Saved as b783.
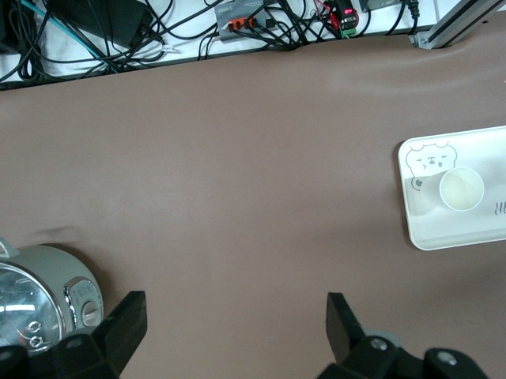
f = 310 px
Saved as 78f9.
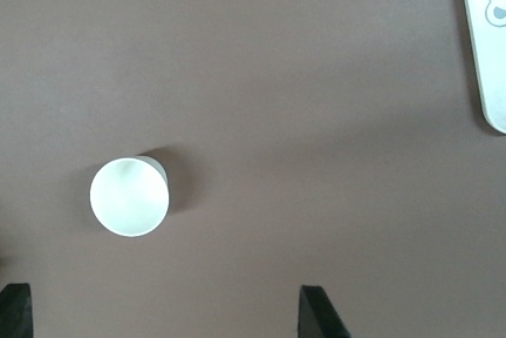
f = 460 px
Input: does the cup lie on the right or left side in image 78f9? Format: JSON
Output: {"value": "left"}
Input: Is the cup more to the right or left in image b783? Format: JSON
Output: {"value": "right"}
